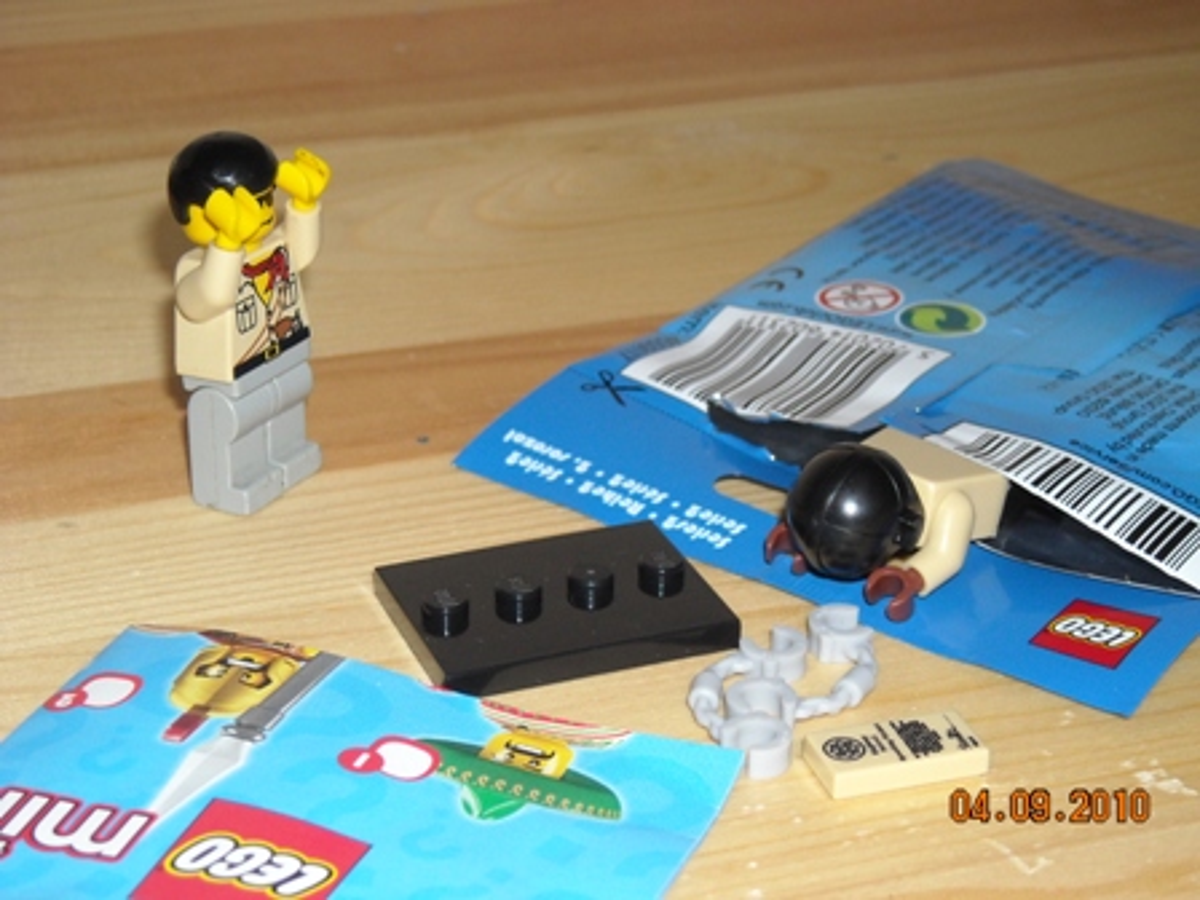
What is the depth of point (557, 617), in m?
0.302
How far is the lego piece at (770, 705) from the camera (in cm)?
29.2
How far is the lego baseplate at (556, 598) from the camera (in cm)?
30.5
